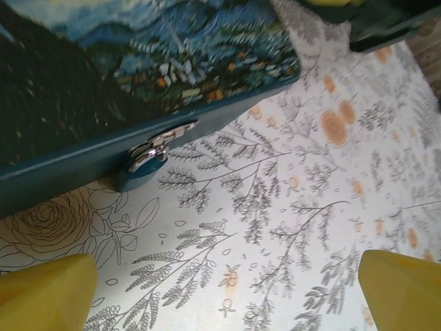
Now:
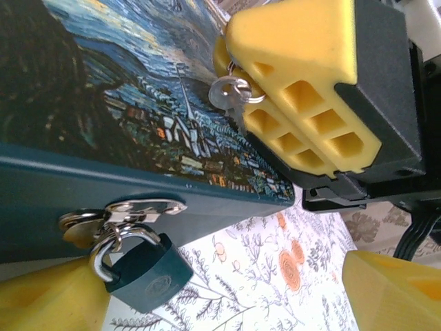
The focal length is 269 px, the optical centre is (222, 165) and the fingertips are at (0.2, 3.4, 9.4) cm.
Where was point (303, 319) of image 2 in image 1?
[345, 167]
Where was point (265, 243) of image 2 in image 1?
[306, 104]
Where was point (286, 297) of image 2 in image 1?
[327, 149]
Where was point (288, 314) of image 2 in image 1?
[327, 161]
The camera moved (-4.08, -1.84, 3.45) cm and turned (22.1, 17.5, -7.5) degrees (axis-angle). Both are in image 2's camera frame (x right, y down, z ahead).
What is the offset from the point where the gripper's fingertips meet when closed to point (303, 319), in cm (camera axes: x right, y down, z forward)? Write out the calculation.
In image 1: (345, 167)
Lens distortion: small
With the camera's turn undone = (345, 167) rotated by (-22.1, -17.5, 7.5) degrees = (253, 283)
Disparity in x = 253 - 303 = -50 px
Pixels from centre = 253 - 222 = 31 px
Depth = (focal length * move right - pixels from centre * move ahead) / disparity = (269 * (-4.08) - 31 * 3.45) / (-50) = (-1097.52 - 106.95) / (-50) = -1204.47 / (-50) = 24.1 cm
Right of the camera = (x - centre x) * depth / focal length = (303 - 222) * 24.1 / 269 = 7.3 cm
Down from the camera = (y - centre y) * depth / focal length = (319 - 165) * 24.1 / 269 = 13.8 cm
Offset = (right, down, depth) - fingertips = (7.3, 13.8, 24.1) - (0.2, 3.4, 9.4) = (7.1, 10.4, 14.7) cm
Is that point where the fingertips would close? no
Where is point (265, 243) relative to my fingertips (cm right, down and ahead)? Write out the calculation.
In image 1: (306, 104)
Lens distortion: small
With the camera's turn undone = (306, 104) rotated by (-22.1, -17.5, 7.5) degrees = (220, 216)
Disparity in x = 220 - 265 = -45 px
Pixels from centre = 220 - 222 = -2 px
Depth = (focal length * move right - pixels from centre * move ahead) / disparity = (269 * (-4.08) - (-2) * 3.45) / (-45) = (-1097.52 - (-6.9)) / (-45) = -1090.62 / (-45) = 24.2 cm
Right of the camera = (x - centre x) * depth / focal length = (265 - 222) * 24.2 / 269 = 3.9 cm
Down from the camera = (y - centre y) * depth / focal length = (243 - 165) * 24.2 / 269 = 7.0 cm
Offset = (right, down, depth) - fingertips = (3.9, 7.0, 24.2) - (0.2, 3.4, 9.4) = (3.7, 3.6, 14.8) cm
Is that point where the fingertips would close? no
